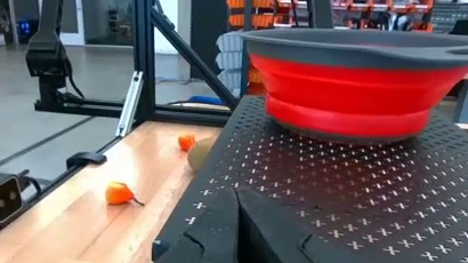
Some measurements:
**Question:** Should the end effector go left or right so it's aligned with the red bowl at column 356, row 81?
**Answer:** right

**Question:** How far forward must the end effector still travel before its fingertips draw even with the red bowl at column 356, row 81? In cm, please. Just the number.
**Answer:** 17

